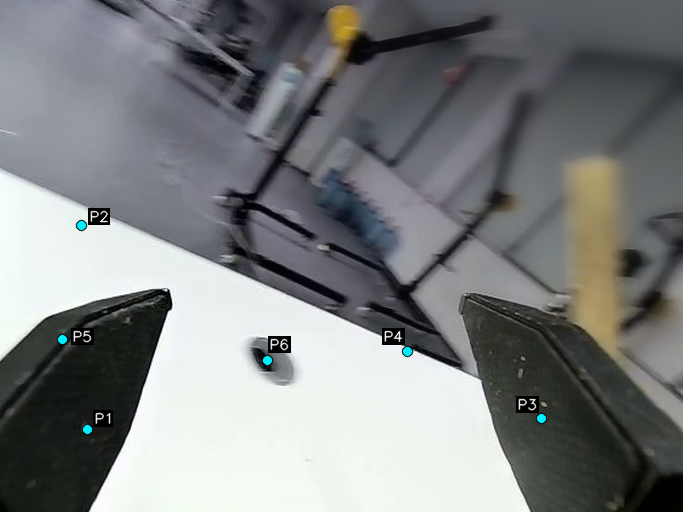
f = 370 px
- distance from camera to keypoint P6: 34.4 centimeters.
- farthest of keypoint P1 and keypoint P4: Keypoint P4.
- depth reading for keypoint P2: 33.1 centimeters.
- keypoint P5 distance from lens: 6.0 centimeters.
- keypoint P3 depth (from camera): 6.5 centimeters.
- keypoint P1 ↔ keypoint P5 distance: 1.7 centimeters.
